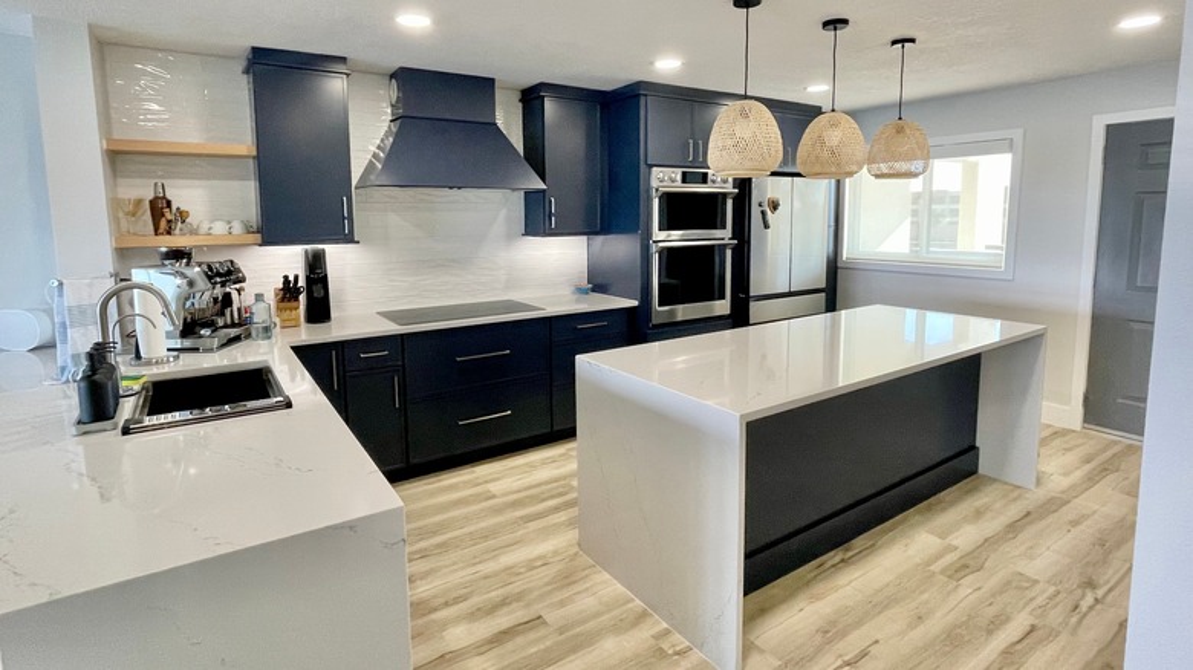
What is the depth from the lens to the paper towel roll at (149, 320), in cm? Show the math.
Edges: (146, 291), (151, 359)
True size across the view ≈ 25.6 cm
Size in pixels = √((151 − 146)² + (359 − 291)²) = 68 px
Focal length ≈ 660 px
Depth = focal length × true size ÷ size in pixels = 660 × 25.6 ÷ 68 = 248.5 cm
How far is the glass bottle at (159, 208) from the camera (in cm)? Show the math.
Edges: (159, 182), (164, 235)
True size across the view ≈ 26.3 cm
Size in pixels = √((164 − 159)² + (235 − 182)²) = 53 px
Depth = focal length × true size ÷ size in pixels = 660 × 26.3 ÷ 53 = 327.5 cm
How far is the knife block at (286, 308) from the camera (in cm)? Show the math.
Edges: (280, 288), (281, 328)
True size across the view ≈ 21.1 cm
Size in pixels = √((281 − 280)² + (328 − 288)²) = 40 px
Depth = focal length × true size ÷ size in pixels = 660 × 21.1 ÷ 40 = 348.2 cm
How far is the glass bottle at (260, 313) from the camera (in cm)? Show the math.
Edges: (258, 293), (264, 340)
True size across the view ≈ 22.5 cm
Size in pixels = √((264 − 258)² + (340 − 293)²) = 47 px
Depth = focal length × true size ÷ size in pixels = 660 × 22.5 ÷ 47 = 316.0 cm
